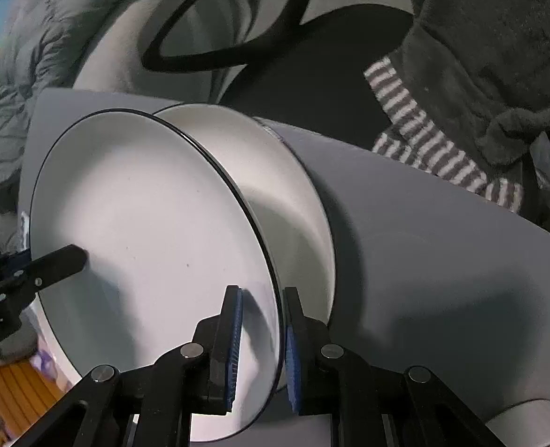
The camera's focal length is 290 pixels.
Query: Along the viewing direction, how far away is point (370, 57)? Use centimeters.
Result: 31.2 cm
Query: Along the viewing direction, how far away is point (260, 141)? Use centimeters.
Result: 14.2 cm
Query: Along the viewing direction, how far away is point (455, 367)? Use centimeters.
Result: 12.0 cm
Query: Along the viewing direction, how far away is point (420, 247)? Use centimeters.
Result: 12.6 cm
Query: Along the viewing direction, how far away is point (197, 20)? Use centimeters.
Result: 68.1 cm
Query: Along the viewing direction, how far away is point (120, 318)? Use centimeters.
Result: 16.4 cm
